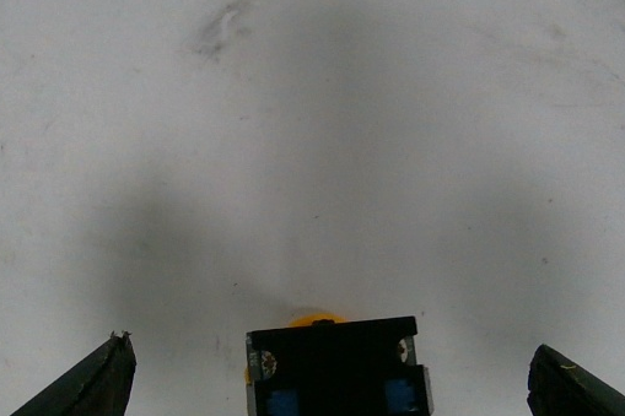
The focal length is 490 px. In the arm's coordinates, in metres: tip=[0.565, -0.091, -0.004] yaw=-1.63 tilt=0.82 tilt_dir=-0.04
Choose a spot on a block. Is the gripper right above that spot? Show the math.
Block: at (340, 403)
Spot straight below the gripper: (323, 340)
Offset right in the image ≈ 0.003 m
Offset up in the image ≈ -0.012 m
Image right, in the arm's axes = (cos(yaw), sin(yaw)) = (cos(-1.63), sin(-1.63)) = (-0.059, -0.998)
Image up, in the arm's axes = (-sin(yaw), cos(yaw)) = (0.998, -0.059)
Move = offset right × image right + offset up × image up = 0.003 × (-0.059, -0.998) + (-0.012) × (0.998, -0.059) = (-0.012, -0.002) m
Target = tip + move = (0.565, -0.091) + (-0.012, -0.002) = (0.553, -0.093) m
Length of the move = √((-0.012)² + (-0.002)²) = 0.012 m
Lined up (within 0.02 m)? 0.012 < 0.02, so yes
